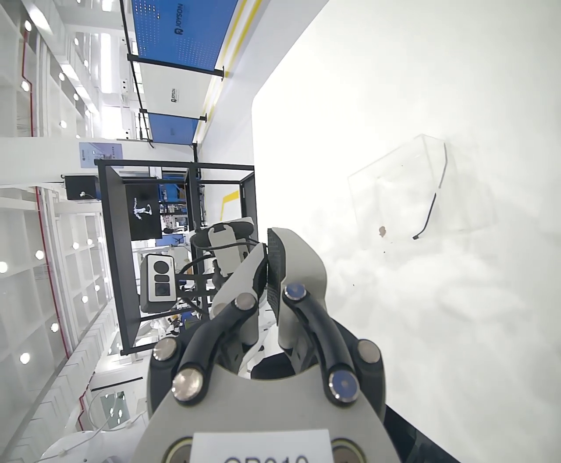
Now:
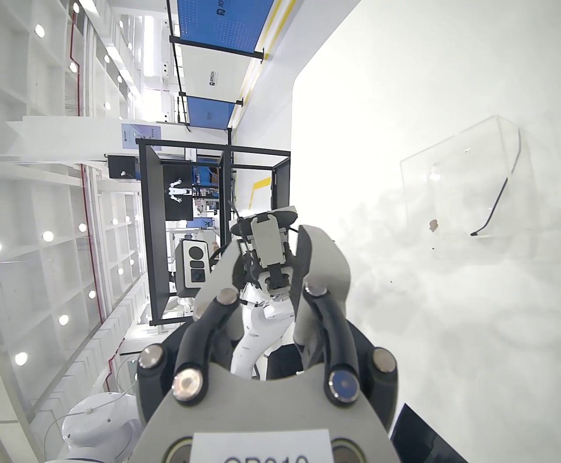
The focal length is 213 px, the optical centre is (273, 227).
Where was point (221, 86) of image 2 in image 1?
[184, 102]
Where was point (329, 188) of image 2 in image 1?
[292, 201]
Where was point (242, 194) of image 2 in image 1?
[212, 208]
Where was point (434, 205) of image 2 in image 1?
[381, 214]
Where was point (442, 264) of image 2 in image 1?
[392, 265]
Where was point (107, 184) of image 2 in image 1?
[65, 206]
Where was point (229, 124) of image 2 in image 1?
[194, 140]
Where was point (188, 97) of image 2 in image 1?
[150, 114]
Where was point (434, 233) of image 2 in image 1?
[383, 239]
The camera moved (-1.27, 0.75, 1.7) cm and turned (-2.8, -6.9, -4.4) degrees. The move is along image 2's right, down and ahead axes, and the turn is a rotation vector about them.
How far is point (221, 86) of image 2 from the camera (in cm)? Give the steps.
In image 1: (184, 102)
Lens distortion: small
Without the rotation = (184, 102) rotated by (2.8, 6.9, 4.4) degrees = (221, 87)
Shift in y = 87 - 86 = 1 px, too small to triangulate
Depth ~ 326.6 cm
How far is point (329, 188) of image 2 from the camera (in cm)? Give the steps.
In image 1: (292, 201)
Lens distortion: small
Without the rotation = (292, 201) rotated by (2.8, 6.9, 4.4) degrees = (321, 192)
Shift in x = 321 - 329 = -8 px, too small to triangulate
Depth ~ 44.4 cm
